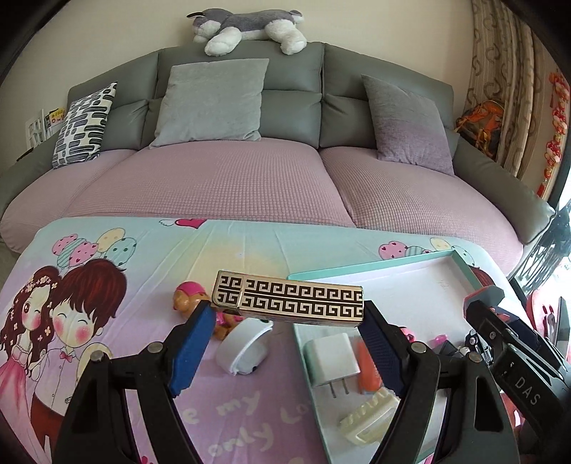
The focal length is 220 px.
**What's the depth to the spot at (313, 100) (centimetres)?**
76 cm.

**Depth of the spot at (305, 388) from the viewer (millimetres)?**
172 mm.

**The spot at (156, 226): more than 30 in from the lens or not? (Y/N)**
N.

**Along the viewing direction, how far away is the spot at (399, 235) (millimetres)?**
355 mm.

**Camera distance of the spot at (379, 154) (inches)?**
27 in.

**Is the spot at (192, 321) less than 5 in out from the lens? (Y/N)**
Y.

